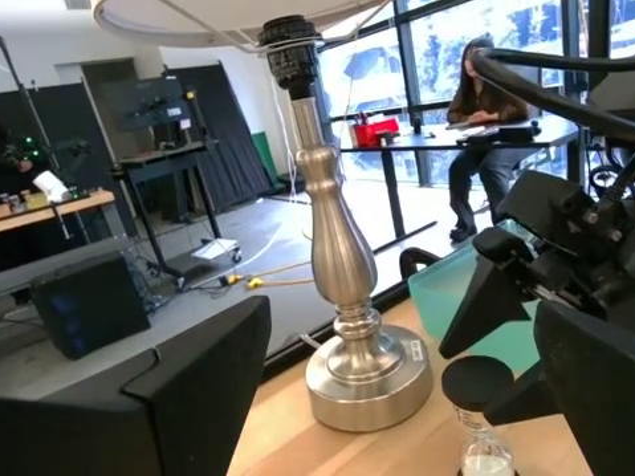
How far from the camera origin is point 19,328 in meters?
3.31

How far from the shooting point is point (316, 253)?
390 millimetres

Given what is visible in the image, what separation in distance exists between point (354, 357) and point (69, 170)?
10.150 feet

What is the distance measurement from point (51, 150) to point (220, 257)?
53.46 inches

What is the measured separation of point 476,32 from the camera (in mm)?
3383

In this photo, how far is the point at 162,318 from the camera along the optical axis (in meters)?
2.89

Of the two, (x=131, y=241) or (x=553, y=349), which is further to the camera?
(x=131, y=241)

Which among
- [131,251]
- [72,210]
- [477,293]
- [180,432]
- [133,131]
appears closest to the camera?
[180,432]

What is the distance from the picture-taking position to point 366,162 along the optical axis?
441.7cm

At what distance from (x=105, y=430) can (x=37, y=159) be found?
131.76 inches

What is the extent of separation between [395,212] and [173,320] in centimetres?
174.3

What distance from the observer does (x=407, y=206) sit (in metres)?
3.87

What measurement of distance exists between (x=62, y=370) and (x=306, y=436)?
263.5 centimetres

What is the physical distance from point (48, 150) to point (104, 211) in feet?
1.76

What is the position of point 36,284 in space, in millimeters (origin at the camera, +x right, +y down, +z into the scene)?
(-1551, 258, 2531)

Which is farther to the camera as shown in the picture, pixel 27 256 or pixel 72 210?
pixel 27 256

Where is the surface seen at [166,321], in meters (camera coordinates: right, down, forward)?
(-0.959, 0.536, 2.851)

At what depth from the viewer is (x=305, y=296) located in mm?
2732

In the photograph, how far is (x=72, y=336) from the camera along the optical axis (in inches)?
103.27

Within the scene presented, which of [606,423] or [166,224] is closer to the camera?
[606,423]

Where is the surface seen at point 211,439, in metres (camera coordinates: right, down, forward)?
(-0.019, 0.036, 0.079)

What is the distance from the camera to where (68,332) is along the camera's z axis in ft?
8.56

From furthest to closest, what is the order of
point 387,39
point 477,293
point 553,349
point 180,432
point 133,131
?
point 387,39
point 133,131
point 477,293
point 553,349
point 180,432
